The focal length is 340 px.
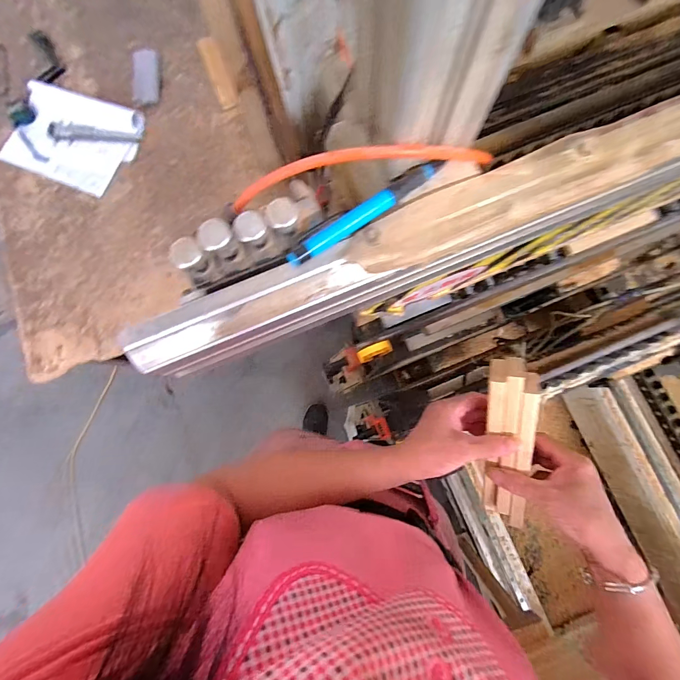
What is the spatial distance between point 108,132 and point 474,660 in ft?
3.941

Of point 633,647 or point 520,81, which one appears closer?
point 633,647

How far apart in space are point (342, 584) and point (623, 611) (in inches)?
10.83

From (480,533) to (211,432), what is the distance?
3.452 feet

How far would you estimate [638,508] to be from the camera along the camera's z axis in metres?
1.102

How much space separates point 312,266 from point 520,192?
0.486 feet

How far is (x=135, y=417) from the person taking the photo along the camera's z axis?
138.2 centimetres

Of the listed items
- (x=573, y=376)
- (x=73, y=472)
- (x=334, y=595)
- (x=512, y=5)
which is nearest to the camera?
(x=512, y=5)

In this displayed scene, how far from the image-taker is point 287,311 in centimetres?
23.9

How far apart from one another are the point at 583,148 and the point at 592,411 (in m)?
1.183

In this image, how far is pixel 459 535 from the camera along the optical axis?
1.082 m

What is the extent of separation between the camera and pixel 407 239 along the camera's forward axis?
0.232m

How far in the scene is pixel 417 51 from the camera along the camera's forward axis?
0.149 m

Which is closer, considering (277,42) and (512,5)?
(512,5)

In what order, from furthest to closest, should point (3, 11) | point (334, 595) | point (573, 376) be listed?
point (3, 11) → point (573, 376) → point (334, 595)

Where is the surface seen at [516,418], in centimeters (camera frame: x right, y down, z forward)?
(17.5, 7.8, 33.9)

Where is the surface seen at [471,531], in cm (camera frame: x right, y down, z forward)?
(40.1, 58.4, 104.0)

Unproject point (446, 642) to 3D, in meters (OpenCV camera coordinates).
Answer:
(0.060, 0.170, 0.191)

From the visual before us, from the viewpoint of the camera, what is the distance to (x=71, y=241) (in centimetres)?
85.5

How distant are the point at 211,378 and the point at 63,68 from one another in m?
1.036

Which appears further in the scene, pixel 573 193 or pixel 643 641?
pixel 643 641

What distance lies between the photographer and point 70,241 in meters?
0.855

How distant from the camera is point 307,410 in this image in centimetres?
138.7
